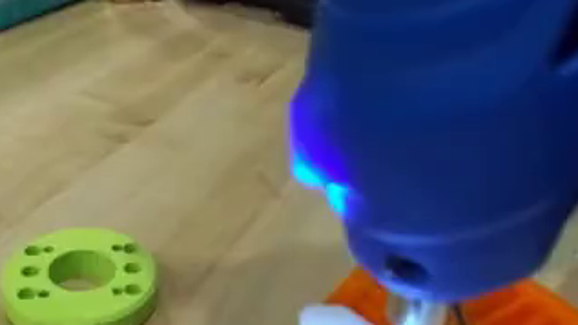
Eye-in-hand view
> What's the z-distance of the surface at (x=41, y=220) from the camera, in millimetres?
Approximately 452 millimetres.
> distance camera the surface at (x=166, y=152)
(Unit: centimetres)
55.3 centimetres.
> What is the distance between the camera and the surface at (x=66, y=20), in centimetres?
I'd estimate 78.1 centimetres.
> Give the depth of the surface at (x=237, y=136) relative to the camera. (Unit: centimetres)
It's about 59.5 centimetres away.
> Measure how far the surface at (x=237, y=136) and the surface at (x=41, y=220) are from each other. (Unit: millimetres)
Roughly 200 millimetres in a straight line.
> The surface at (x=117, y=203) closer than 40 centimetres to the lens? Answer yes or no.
No
